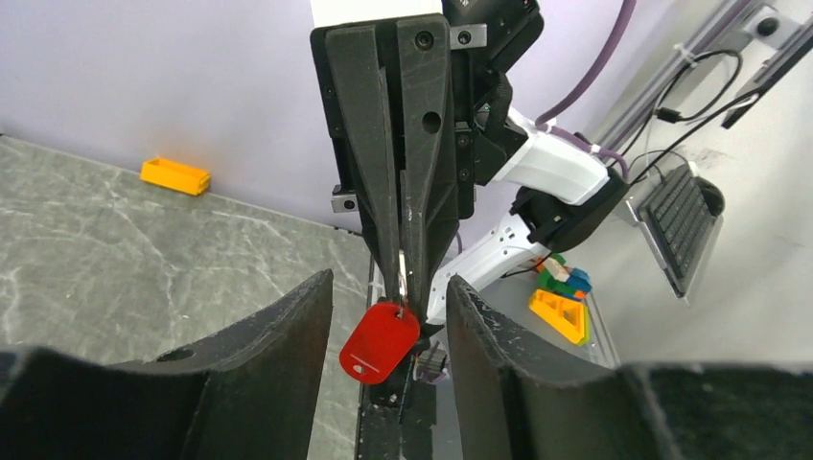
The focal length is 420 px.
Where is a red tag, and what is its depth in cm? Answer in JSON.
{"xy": [384, 335], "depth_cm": 15.6}
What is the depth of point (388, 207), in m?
0.166
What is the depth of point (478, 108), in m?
0.297
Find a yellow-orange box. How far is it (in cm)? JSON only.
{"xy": [165, 172], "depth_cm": 74.6}
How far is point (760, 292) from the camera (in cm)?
129.0
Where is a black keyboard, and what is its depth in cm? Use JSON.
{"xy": [673, 211], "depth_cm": 67.6}
